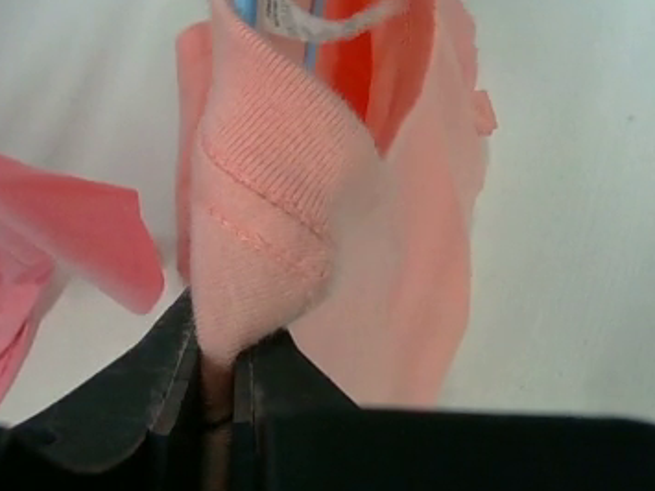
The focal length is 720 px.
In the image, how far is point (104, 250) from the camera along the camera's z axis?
0.366m

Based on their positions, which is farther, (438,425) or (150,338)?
(150,338)

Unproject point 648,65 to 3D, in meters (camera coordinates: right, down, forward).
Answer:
(0.215, -0.122, 0.506)

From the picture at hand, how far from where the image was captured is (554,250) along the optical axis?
48.4cm

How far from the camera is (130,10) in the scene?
557 millimetres

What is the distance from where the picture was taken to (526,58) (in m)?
0.515

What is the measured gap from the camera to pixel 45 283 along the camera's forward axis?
498 millimetres

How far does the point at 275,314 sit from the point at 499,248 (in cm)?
39.2

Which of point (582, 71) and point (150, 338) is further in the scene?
point (582, 71)

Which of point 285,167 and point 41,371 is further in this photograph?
point 41,371

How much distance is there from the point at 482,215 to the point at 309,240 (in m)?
0.395

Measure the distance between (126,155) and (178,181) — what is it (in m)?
0.047

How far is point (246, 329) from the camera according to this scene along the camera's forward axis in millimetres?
112

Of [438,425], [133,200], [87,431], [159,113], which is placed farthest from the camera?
[159,113]

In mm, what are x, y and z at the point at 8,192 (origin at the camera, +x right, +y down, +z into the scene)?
(-138, -23, 298)

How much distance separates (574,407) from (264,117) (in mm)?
403

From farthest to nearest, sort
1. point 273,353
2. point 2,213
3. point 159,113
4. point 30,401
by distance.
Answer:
point 159,113 > point 30,401 > point 2,213 > point 273,353

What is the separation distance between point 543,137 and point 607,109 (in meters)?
0.046

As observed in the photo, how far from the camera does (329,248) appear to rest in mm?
116

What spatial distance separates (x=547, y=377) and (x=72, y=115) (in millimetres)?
387

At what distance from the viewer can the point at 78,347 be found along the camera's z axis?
1.638 ft

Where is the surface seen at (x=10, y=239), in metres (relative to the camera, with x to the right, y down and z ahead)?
(-0.178, -0.003, 0.388)

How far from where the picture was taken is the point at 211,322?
111 millimetres
